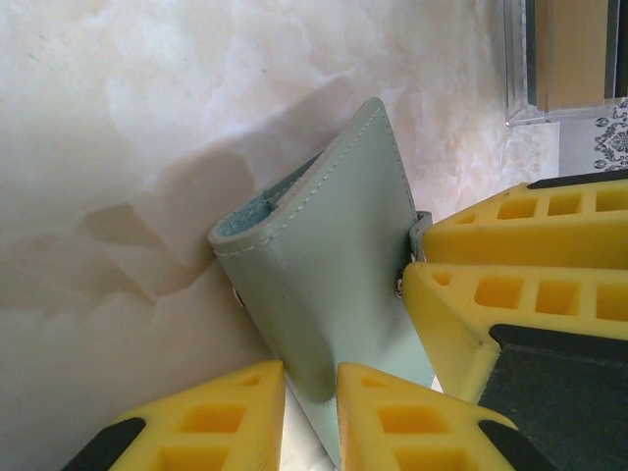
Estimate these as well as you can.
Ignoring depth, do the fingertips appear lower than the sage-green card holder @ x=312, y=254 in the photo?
yes
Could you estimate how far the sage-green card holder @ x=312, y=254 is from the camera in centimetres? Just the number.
8.5
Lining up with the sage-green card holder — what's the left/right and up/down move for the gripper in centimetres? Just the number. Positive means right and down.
(0.0, -3.1)
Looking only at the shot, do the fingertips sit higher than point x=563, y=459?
yes
